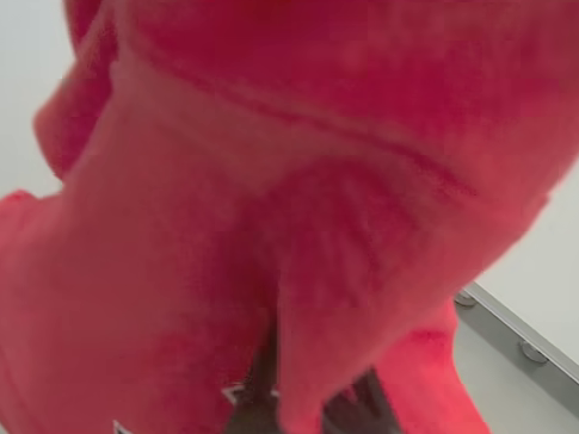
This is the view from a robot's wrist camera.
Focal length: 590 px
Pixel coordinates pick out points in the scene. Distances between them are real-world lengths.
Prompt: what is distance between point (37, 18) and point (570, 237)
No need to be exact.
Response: 49 cm.

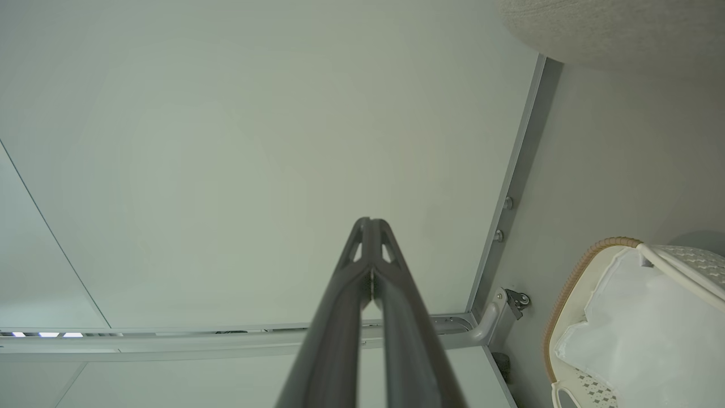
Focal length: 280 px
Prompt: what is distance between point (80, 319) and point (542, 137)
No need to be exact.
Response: 137 cm.

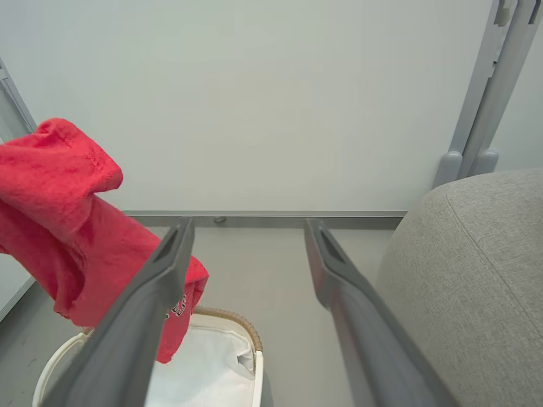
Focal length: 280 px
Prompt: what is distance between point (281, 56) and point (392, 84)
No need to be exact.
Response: 21 cm.

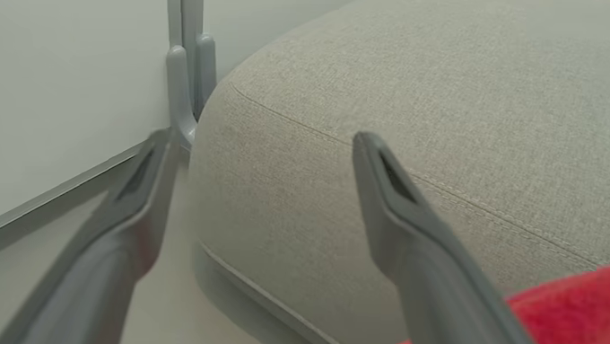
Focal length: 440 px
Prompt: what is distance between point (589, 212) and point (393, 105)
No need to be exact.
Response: 17 cm.

